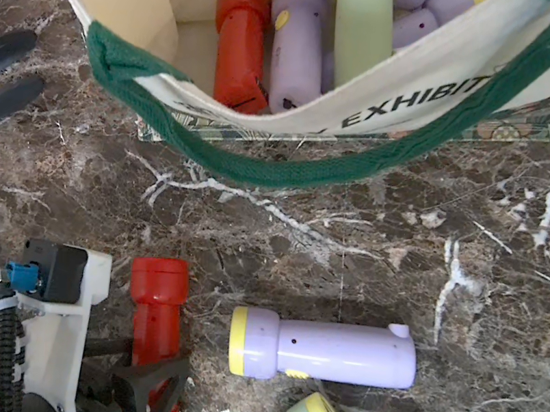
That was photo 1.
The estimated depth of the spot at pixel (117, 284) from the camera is 37.5 centimeters.
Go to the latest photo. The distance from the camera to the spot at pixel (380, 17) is 32.5 centimeters.
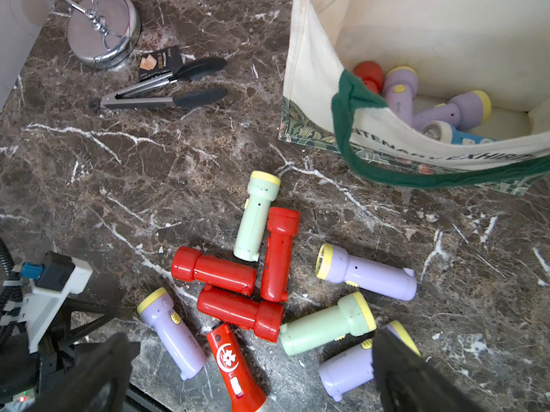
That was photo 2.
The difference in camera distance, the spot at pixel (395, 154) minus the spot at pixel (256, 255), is -9.1 centimeters.
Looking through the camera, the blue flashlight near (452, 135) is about 32.4 centimeters away.
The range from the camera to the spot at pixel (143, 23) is 44.9 centimeters.
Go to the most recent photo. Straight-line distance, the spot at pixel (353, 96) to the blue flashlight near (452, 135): 22.3 centimeters.
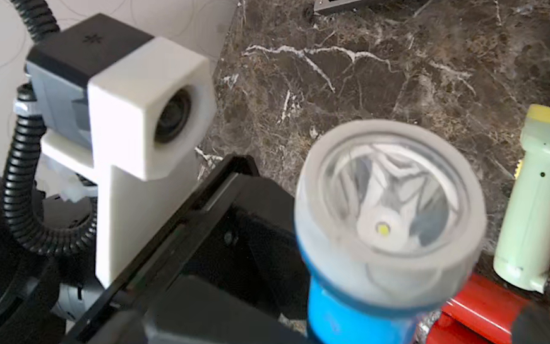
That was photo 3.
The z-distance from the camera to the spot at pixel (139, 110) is 11.8 centimeters.
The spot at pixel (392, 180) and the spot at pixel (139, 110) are 6.9 centimeters apart.
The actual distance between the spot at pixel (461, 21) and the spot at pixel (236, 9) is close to 43.7 centimeters.
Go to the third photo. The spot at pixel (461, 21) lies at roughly 37.2 centimeters from the camera.
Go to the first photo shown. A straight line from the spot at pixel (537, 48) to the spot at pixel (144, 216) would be 28.9 centimeters long.
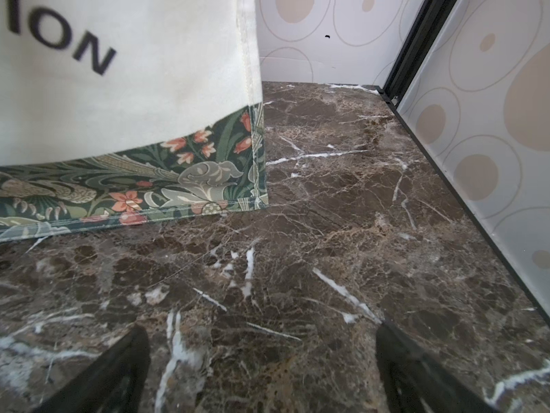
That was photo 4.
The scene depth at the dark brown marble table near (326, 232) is 21.9 centimeters.
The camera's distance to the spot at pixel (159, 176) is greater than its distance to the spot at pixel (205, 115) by 2.2 centimeters.
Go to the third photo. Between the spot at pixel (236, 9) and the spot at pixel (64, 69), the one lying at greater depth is the spot at pixel (236, 9).
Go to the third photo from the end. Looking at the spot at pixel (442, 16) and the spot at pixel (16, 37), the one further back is the spot at pixel (16, 37).
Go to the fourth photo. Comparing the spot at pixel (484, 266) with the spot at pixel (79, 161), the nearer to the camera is the spot at pixel (79, 161).
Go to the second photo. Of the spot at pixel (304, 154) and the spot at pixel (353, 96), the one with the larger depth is the spot at pixel (304, 154).
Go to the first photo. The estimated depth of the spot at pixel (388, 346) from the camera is 32.0 centimeters.
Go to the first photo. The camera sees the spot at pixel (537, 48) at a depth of 19.8 centimeters.
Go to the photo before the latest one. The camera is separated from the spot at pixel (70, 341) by 15.6 centimeters.
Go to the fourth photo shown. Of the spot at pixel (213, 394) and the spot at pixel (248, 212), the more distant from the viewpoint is the spot at pixel (248, 212).
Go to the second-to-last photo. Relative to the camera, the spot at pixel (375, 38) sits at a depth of 45.5 centimeters.
